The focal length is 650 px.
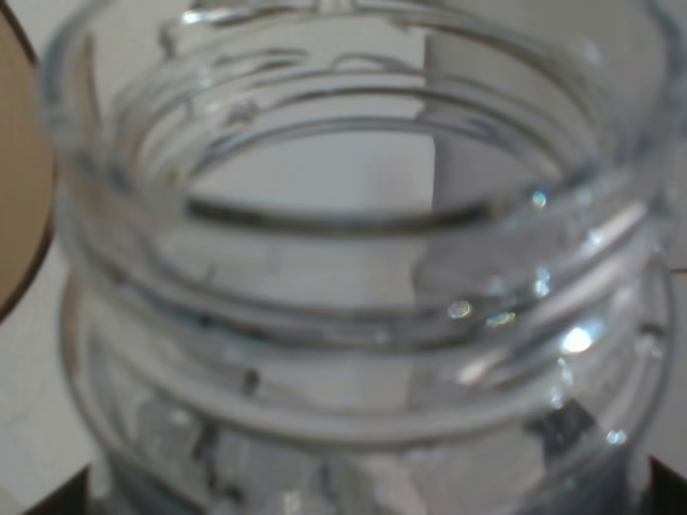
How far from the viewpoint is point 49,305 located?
8.21 inches

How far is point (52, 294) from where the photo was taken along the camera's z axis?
0.209 meters
